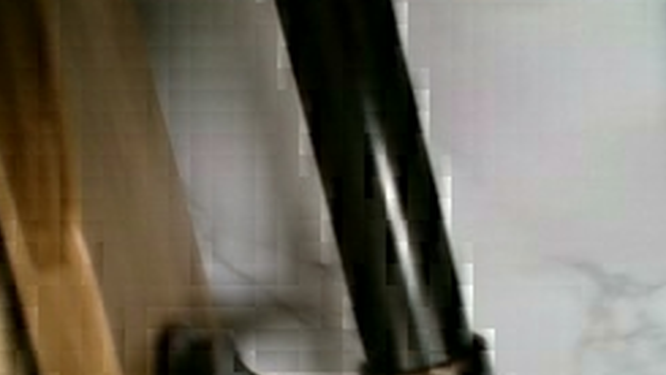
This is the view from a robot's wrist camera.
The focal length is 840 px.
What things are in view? A shiny black bar, a brown wood-like object, a small dark object at the bottom and a pale surface with grey veins.
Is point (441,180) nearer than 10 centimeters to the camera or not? No.
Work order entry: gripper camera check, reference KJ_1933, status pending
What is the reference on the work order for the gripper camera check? The reference is KJ_1933.
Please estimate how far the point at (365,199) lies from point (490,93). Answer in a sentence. I get 10.7 centimeters.
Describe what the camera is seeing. The view is blurry and close up. A shiny black bar or tube slants across the middle in front of a pale surface with grey marble-like veins. On the left there is something brown that looks like wood, and a small dark object sits at the bottom edge.
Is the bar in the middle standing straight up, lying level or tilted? Tilted
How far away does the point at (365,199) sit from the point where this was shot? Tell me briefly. Depth: 14.8 centimeters.
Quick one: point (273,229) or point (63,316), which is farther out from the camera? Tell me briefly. Farther: point (273,229)
